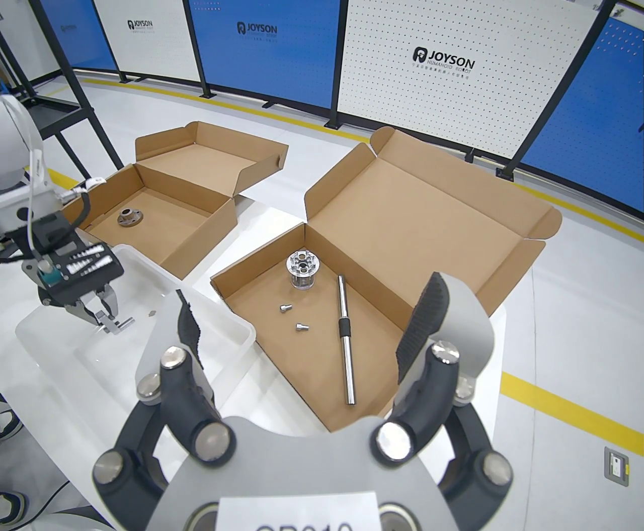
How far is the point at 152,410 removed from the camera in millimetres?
76

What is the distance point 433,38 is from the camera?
1.181m

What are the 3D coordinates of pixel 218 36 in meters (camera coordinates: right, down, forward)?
(-0.706, -1.631, 1.571)

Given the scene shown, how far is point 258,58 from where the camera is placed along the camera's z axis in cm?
159.1

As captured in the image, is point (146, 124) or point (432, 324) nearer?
point (432, 324)

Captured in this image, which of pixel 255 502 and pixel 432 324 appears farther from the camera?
pixel 432 324

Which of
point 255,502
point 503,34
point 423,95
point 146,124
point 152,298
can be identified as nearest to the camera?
point 255,502

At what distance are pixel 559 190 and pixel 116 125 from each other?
3.047m

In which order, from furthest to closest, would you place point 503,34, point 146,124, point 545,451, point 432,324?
point 146,124
point 503,34
point 545,451
point 432,324

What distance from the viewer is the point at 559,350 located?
93.2cm

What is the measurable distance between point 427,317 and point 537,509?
108.1cm

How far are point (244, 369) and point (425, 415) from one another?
34.8cm

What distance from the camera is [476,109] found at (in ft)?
4.370

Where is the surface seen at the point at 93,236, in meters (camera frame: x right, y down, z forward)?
(-0.445, -0.066, 0.463)

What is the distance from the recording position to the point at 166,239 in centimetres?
51.7

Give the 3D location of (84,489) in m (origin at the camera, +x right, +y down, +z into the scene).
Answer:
(-0.302, 0.279, 0.283)

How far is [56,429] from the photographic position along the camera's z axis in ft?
1.042

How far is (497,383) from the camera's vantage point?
38.8 centimetres

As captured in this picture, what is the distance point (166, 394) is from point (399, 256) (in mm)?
385

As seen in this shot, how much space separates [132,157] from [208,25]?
3.518 ft

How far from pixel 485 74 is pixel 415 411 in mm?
1789

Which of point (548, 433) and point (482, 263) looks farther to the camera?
point (548, 433)

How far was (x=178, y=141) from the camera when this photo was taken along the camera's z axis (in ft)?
2.059
